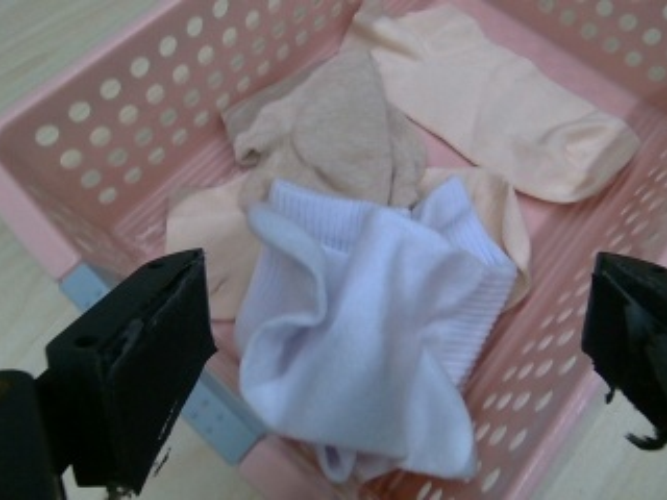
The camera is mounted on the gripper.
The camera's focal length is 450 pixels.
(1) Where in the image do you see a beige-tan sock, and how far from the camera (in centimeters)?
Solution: (342,130), 22.8 cm
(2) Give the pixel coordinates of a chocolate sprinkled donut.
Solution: can't see any chocolate sprinkled donut
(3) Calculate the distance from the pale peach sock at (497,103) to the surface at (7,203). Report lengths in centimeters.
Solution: 24.1
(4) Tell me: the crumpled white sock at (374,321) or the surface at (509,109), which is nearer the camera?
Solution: crumpled white sock at (374,321)
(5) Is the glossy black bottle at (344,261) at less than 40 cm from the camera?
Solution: no glossy black bottle visible
